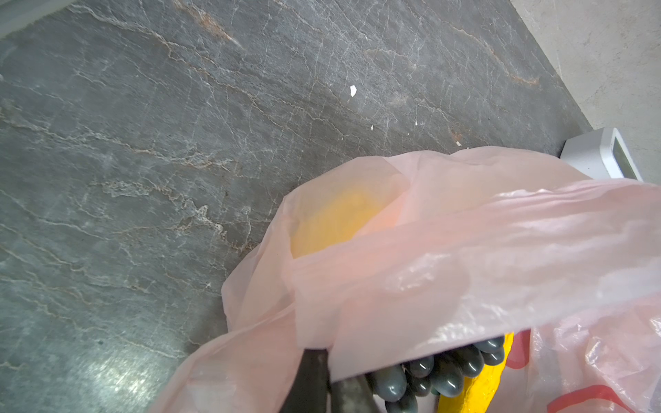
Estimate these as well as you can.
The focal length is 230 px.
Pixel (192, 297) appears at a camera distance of 13.4 cm.
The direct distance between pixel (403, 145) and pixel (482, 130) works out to 12.3 cm.
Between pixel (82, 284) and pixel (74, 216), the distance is 3.3 cm.
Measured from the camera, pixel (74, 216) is 11.9 cm away.
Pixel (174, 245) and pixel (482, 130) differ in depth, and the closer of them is pixel (174, 245).
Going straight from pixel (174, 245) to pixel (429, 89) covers 25.9 cm.
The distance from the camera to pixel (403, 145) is 21.6 cm.
